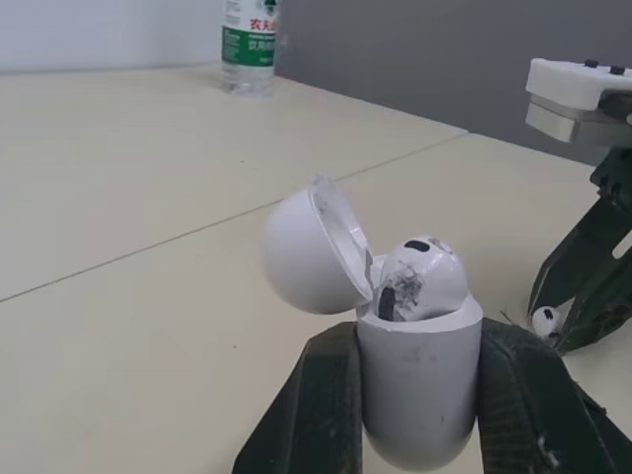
Assuming the lens faces south, is the earbud located at (423, 283) east or west of the lid?
west
An arm moving in from the image's left side grabs the first object it reaches horizontally. Which is it, the lid or the earbud located at (423, 283)?
the lid
